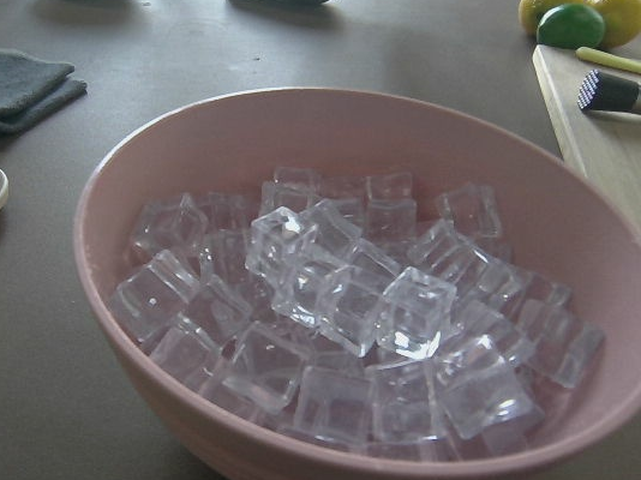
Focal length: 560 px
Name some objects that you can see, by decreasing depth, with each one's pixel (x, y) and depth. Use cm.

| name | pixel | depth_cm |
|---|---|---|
| green lime | [573, 25] | 57.1 |
| yellow stick | [585, 53] | 55.0 |
| black muddler | [599, 90] | 44.4 |
| wooden cutting board | [604, 148] | 41.7 |
| clear ice cube | [472, 209] | 25.9 |
| clear ice cube | [177, 223] | 22.7 |
| clear ice cube | [565, 345] | 20.0 |
| clear ice cube | [413, 321] | 19.9 |
| clear ice cube | [145, 303] | 19.5 |
| clear ice cube | [267, 369] | 18.7 |
| clear ice cube | [475, 387] | 18.2 |
| clear ice cube | [333, 405] | 17.9 |

